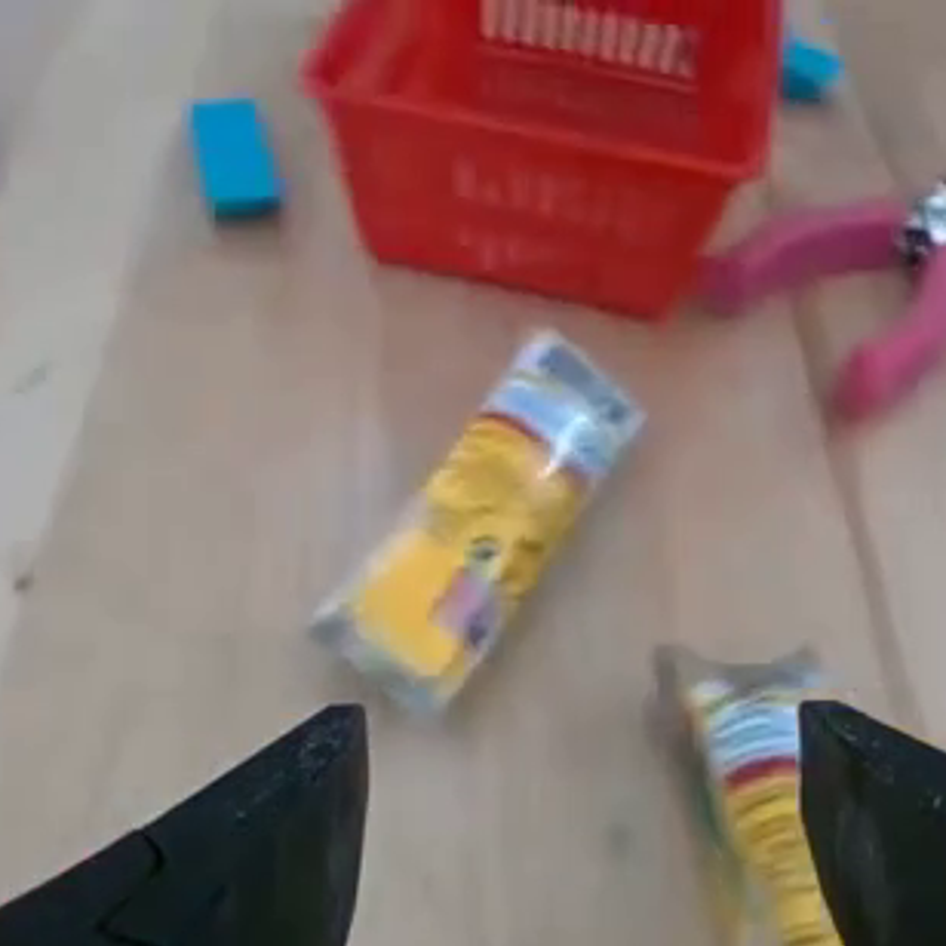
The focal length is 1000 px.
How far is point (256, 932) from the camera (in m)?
0.070
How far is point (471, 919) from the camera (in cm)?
18.2
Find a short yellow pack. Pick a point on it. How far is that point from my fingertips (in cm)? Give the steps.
Where the fingertips would meet: pixel (577, 739), depth ≈ 11.0 cm
Short yellow pack: pixel (483, 514), depth ≈ 20.7 cm
Forward = object depth - fingertip depth = 20.7 - 11.0 = 9.7 cm
Right of the fingertips ≈ -1.0 cm
Down from the fingertips ≈ -3.0 cm
Distance = sqrt(forward^2 + right^2 + down^2) = sqrt(9.7^2 + (-1.0)^2 + (-3.0)^2) = 10.2 cm
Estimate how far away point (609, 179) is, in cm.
23.5
